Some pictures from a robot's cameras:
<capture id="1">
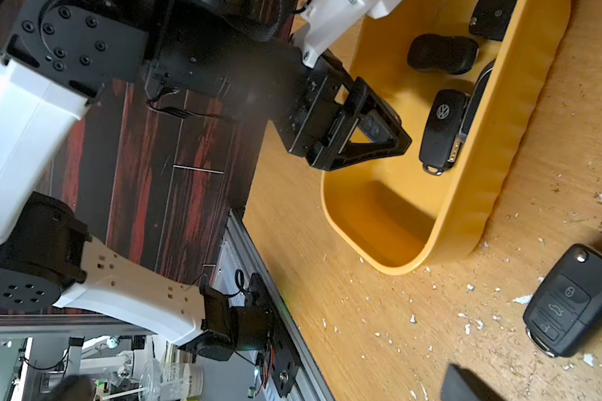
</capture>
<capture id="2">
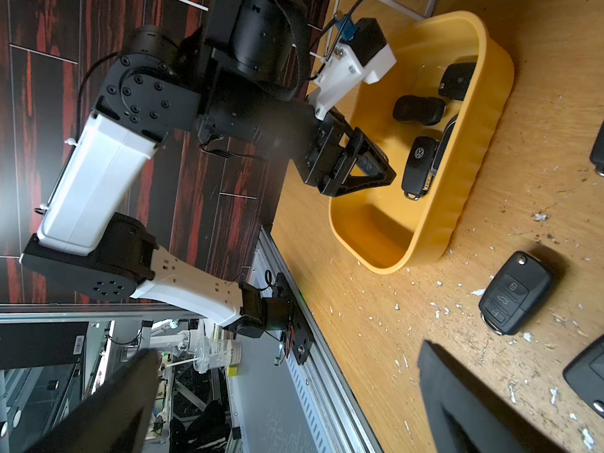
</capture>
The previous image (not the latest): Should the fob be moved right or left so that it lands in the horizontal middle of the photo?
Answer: left
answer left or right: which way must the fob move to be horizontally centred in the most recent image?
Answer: left
